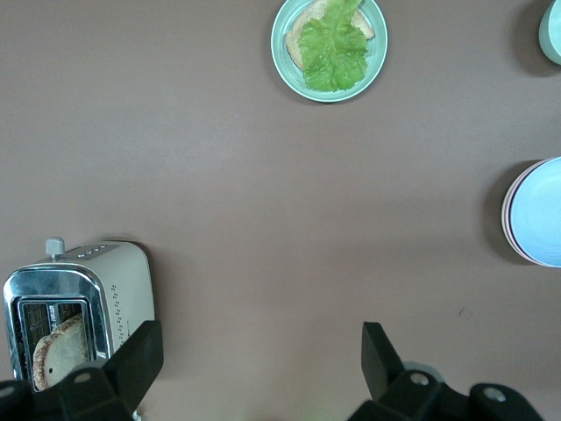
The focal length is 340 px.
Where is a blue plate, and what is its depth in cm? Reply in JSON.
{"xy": [540, 211], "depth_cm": 60.6}
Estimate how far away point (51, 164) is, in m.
0.65
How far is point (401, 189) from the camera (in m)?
0.64
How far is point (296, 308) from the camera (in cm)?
67.3
